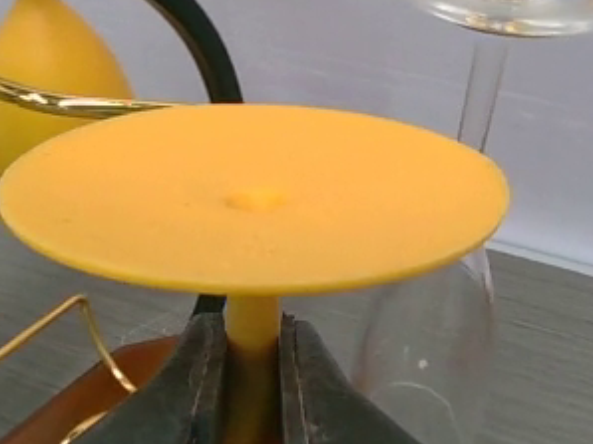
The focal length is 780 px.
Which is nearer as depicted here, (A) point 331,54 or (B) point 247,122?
(B) point 247,122

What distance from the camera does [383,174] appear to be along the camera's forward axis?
0.415 ft

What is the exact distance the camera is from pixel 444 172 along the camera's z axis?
0.13 meters

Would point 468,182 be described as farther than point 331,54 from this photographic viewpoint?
No

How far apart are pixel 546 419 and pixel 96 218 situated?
35.5 centimetres

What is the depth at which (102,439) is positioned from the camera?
8.7 cm

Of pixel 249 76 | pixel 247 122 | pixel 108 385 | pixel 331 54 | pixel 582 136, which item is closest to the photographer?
pixel 247 122

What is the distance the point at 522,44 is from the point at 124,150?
0.37 metres

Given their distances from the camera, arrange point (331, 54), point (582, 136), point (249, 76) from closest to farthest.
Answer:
point (582, 136) → point (331, 54) → point (249, 76)

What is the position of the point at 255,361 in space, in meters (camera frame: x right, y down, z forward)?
(-0.006, 0.022, 0.122)

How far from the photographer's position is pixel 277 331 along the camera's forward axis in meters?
0.13

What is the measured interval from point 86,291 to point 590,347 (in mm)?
301

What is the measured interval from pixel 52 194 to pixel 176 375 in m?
0.03

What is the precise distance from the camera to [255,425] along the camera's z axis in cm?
12.2

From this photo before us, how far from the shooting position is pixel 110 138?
131 millimetres

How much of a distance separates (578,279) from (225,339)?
404 mm

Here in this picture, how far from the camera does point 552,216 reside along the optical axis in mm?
512

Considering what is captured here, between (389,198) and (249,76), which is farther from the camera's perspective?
(249,76)

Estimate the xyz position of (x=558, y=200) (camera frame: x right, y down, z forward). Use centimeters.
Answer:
(16.6, -1.4, 50.4)

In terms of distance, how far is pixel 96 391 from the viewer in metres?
0.41

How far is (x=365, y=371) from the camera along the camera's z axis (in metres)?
0.42

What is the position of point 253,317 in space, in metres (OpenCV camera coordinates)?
(-0.007, 0.015, 0.123)

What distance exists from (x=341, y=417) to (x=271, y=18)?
0.44 metres
